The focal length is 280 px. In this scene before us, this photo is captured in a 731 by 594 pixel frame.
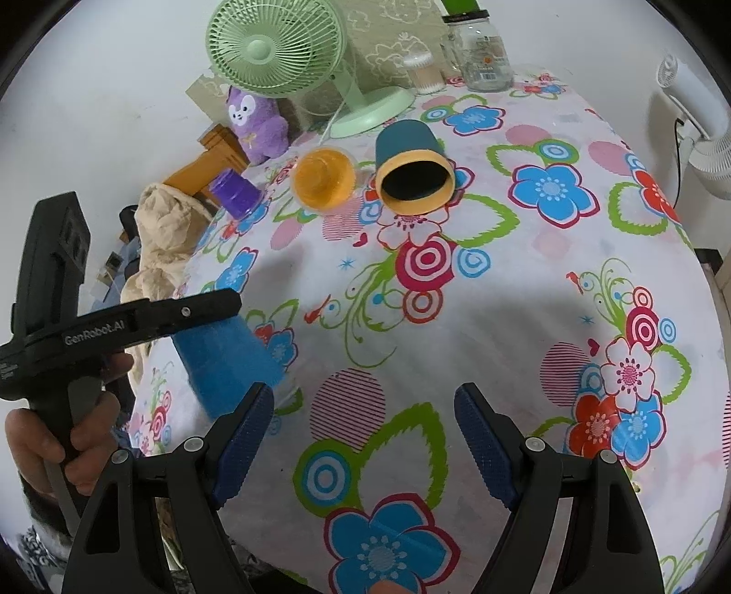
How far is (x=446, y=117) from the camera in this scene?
30.7 centimetres

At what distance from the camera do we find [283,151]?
20.36 inches

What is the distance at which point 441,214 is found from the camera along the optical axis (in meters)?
0.225

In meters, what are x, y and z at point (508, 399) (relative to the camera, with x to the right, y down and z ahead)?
(0.081, 0.049, 0.137)

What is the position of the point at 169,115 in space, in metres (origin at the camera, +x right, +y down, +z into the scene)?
(-0.539, -0.549, 0.497)

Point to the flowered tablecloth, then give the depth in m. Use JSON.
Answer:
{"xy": [503, 283], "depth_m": 0.170}

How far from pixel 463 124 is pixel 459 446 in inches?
13.76

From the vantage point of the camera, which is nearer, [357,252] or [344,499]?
[344,499]

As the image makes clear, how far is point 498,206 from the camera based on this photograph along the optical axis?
200mm

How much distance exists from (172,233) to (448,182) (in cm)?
77.7

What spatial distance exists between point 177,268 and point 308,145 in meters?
0.521

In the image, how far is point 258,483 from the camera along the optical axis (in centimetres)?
18.3

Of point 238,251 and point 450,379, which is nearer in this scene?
point 450,379

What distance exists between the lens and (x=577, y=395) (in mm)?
117

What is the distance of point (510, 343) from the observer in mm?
151

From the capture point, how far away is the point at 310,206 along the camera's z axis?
0.924 feet

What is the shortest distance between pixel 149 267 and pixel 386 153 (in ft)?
2.826

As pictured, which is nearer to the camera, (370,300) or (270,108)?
(370,300)
